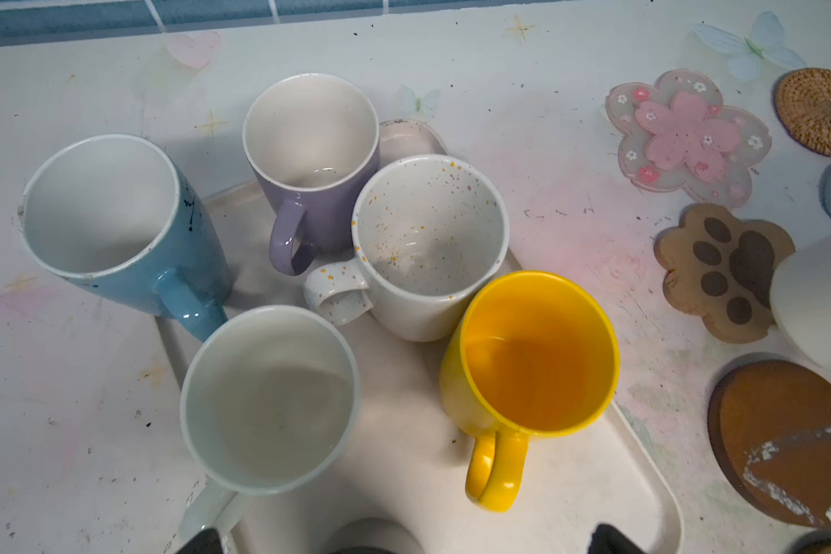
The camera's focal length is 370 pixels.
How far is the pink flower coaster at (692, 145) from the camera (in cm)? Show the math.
Real size ≈ 15.3 cm
Opposite edges: (609, 117), (767, 152)
Size in the image = √((767 − 609)² + (152 − 117)²) = 162 px
Depth = focal length × real size ÷ size in the image = 370 × 15.3 ÷ 162 = 34.9 cm
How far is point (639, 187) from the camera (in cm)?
34.1
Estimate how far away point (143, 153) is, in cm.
21.3
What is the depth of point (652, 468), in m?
0.259
